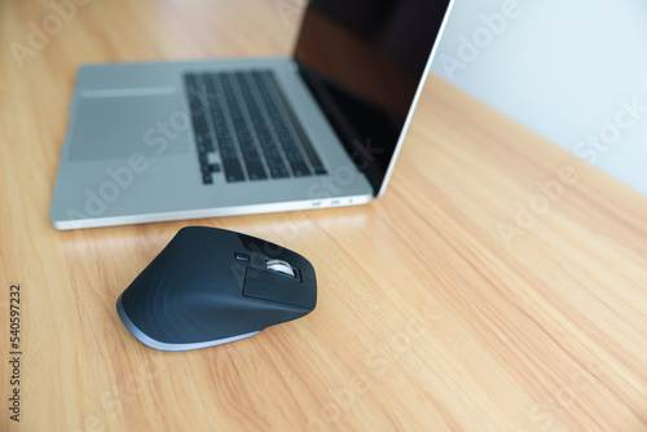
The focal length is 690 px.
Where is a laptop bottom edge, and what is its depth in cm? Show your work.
Position in the image: (210, 212)
Edges: (54, 225), (373, 197)
Size in pixels = √((373 − 54)² + (225 − 197)²) = 320 px
Real size ≈ 22.6 cm
Depth = focal length × real size / size in pixels = 690 × 22.6 / 320 = 48.7 cm
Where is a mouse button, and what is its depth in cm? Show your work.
Position in the image: (278, 289)
Edges: (245, 280), (316, 299)
Size in pixels = √((316 − 245)² + (299 − 280)²) = 73 px
Real size ≈ 4.5 cm
Depth = focal length × real size / size in pixels = 690 × 4.5 / 73 = 42.5 cm
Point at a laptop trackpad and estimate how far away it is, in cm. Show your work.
Position in the image: (128, 126)
Edges: (74, 131), (189, 122)
Size in pixels = √((189 − 74)² + (131 − 122)²) = 115 px
Real size ≈ 9.4 cm
Depth = focal length × real size / size in pixels = 690 × 9.4 / 115 = 56.4 cm
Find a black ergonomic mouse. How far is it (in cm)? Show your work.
Position in the image: (215, 291)
Edges: (117, 307), (313, 273)
Size in pixels = √((313 − 117)² + (307 − 273)²) = 199 px
Real size ≈ 11.7 cm
Depth = focal length × real size / size in pixels = 690 × 11.7 / 199 = 40.6 cm
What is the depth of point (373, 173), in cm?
53.2
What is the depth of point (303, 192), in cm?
51.5
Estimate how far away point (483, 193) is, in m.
0.568
